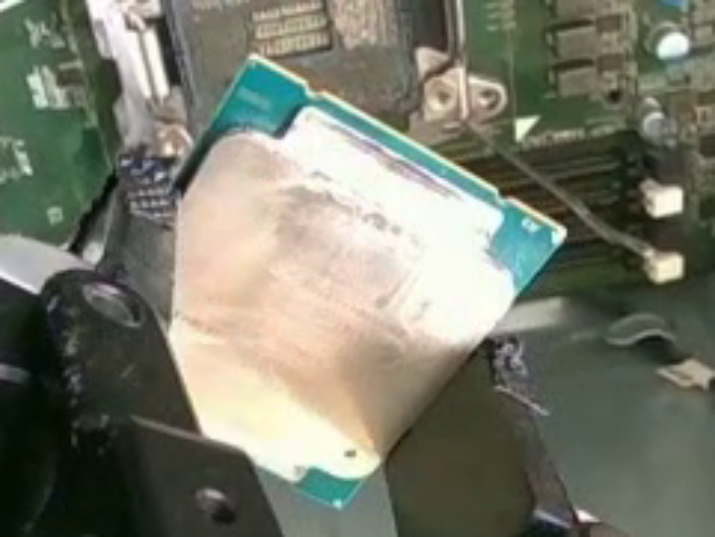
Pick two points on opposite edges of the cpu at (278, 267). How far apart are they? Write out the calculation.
Actual size ≈ 4.0 cm
Edges: (176, 207), (452, 370)
Apparent size = √((452 - 176)² + (370 - 207)²) = 321 px
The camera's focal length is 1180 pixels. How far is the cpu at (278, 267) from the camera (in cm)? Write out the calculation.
Depth = focal length × actual size / apparent size = 1180 × 4.0 / 321 = 14.7 cm
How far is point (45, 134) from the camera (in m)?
0.311
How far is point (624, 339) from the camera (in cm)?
31.6
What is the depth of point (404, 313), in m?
0.144
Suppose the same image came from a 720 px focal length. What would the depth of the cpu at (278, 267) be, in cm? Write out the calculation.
Depth = focal length × actual size / apparent size = 720 × 4.0 / 321 = 9.0 cm
